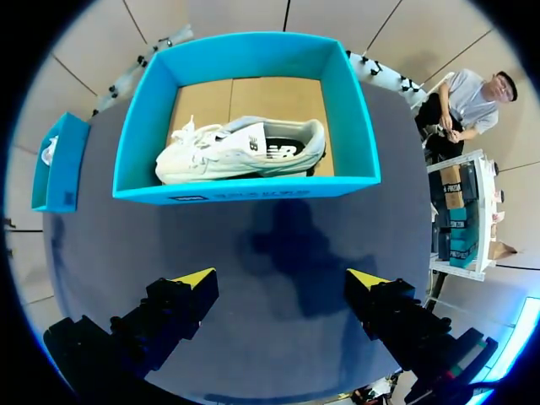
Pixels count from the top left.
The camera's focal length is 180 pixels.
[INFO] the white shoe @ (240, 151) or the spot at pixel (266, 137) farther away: The spot at pixel (266, 137)
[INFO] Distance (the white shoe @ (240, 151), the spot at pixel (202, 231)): 7.2 inches
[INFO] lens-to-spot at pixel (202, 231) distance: 12.3 inches
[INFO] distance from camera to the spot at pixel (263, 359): 12.0 inches
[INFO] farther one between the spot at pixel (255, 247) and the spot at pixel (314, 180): The spot at pixel (255, 247)
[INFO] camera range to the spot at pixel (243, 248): 12.5 inches
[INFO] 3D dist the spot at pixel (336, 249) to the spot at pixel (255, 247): 6.2 inches
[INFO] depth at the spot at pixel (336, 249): 13.2 inches
